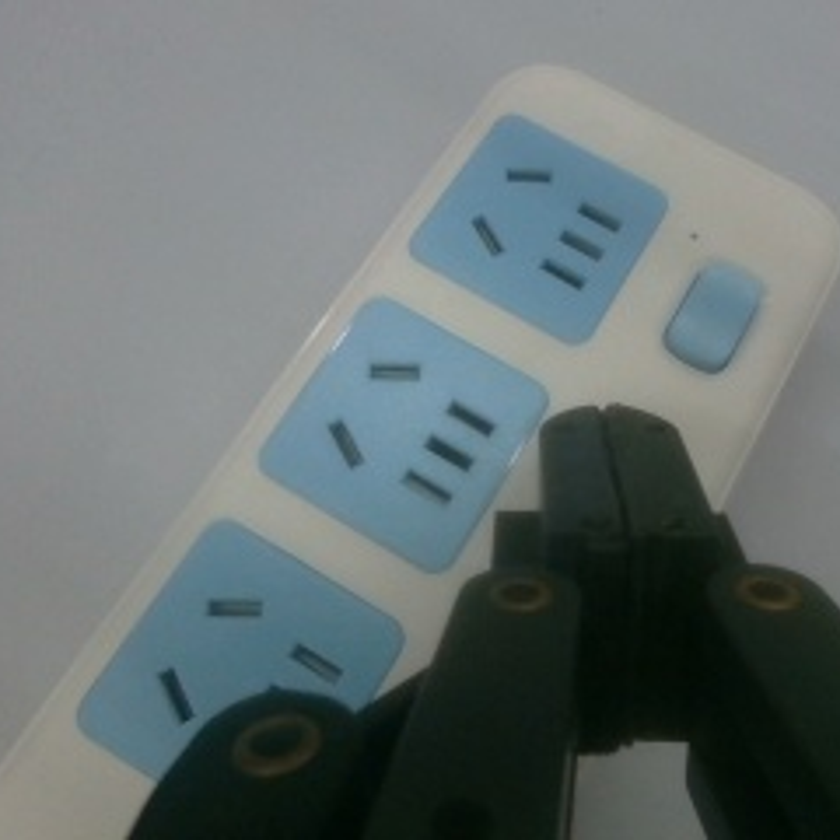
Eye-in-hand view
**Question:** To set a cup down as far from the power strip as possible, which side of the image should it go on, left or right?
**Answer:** left

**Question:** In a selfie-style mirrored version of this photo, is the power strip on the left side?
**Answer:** yes

